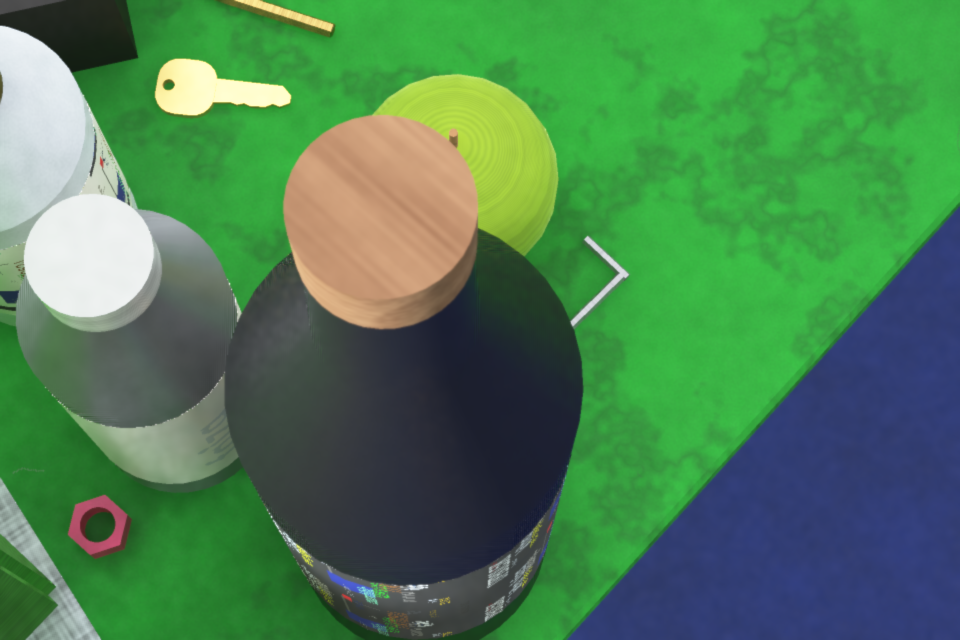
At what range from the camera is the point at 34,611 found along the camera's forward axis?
1.848 feet

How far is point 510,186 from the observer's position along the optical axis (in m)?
0.561

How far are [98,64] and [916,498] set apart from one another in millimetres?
983

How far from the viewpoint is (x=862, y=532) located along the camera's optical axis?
1.461 metres

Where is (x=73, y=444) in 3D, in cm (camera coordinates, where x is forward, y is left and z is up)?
(59.4, 12.5, -3.8)

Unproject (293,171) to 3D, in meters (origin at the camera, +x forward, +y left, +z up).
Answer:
(0.299, 0.029, 0.023)

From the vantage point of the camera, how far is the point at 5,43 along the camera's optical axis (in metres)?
0.517

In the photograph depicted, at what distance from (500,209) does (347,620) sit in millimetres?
126

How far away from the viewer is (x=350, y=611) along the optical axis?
0.513m

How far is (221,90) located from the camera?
623 millimetres

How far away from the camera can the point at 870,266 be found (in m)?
0.611

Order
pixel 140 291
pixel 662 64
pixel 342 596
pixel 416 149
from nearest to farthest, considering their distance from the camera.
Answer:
pixel 416 149 < pixel 140 291 < pixel 342 596 < pixel 662 64

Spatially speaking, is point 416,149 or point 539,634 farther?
point 539,634

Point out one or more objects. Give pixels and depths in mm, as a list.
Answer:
- key (210, 90): 622 mm

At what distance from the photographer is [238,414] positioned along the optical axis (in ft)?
1.309

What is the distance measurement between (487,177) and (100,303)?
0.149m

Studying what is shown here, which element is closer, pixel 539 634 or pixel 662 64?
pixel 539 634

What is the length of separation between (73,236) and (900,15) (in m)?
0.308
